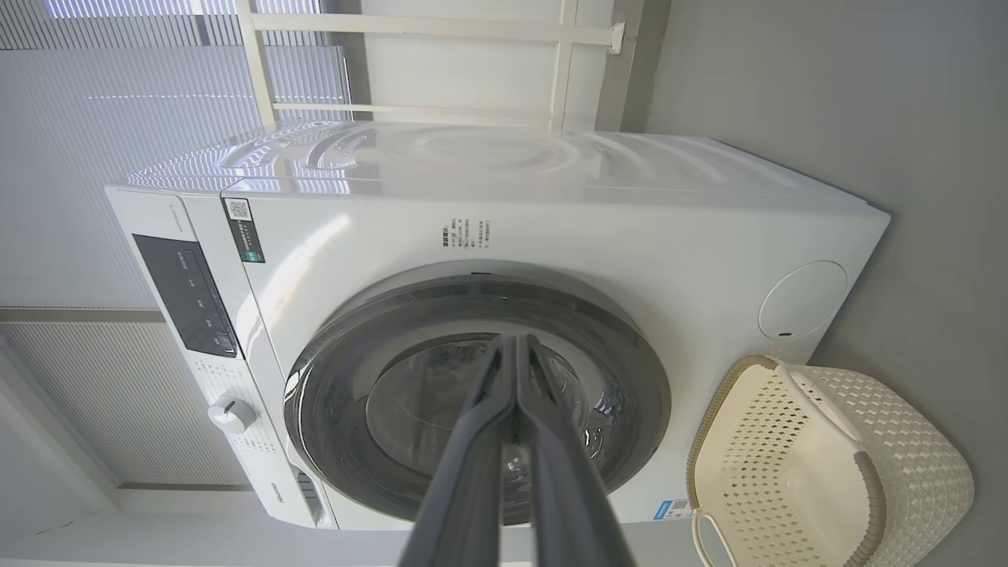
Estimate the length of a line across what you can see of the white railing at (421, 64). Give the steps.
Actual size ~ 74.2 cm
Endpoints: (248, 64), (569, 64)
Size in the image = 569 - 248 = 321 px
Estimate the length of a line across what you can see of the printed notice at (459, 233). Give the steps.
Actual size ~ 4.6 cm
Endpoints: (442, 233), (491, 233)
Size in the image = 491 - 442 = 49 px
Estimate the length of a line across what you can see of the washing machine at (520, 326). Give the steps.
Actual size ~ 75.2 cm
Endpoints: (170, 326), (828, 326)
Size in the image = 828 - 170 = 658 px
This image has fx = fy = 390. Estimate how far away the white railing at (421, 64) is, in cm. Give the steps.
Depth = focal length * actual size / size in the image = 390 * 74.2 / 321 = 90.1 cm
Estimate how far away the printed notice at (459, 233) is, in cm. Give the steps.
Depth = focal length * actual size / size in the image = 390 * 4.6 / 49 = 36.6 cm
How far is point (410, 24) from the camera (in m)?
0.85
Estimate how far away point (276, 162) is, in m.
0.42
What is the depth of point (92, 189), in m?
1.01
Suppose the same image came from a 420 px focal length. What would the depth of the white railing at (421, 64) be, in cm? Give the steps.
Depth = focal length * actual size / size in the image = 420 * 74.2 / 321 = 97.1 cm
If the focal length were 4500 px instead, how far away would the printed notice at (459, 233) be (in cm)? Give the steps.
Depth = focal length * actual size / size in the image = 4500 * 4.6 / 49 = 422.4 cm
